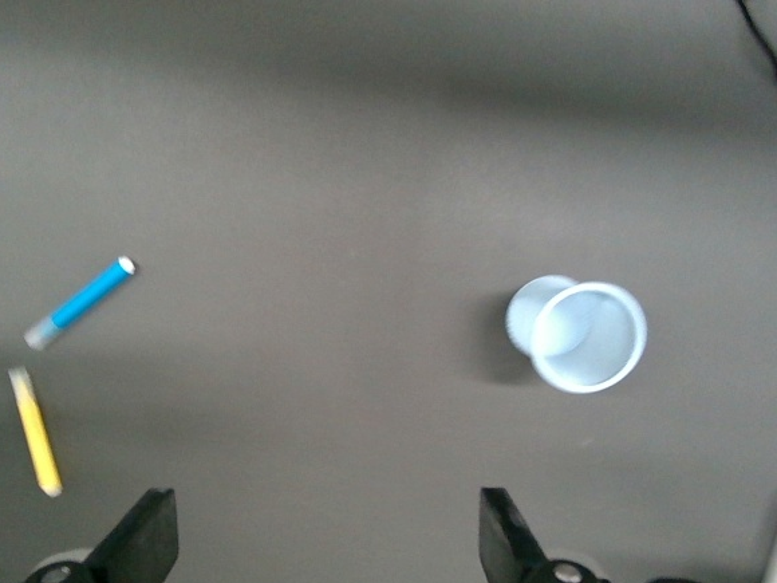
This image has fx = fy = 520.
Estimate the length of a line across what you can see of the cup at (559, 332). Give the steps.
True size ≈ 11.6 cm
Opposite edges: (507, 324), (643, 346)
Size in the image = sqrt((643 - 507)^2 + (346 - 324)^2) = 138 px
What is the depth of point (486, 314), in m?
0.51
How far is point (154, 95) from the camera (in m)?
0.48
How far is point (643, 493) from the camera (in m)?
0.55
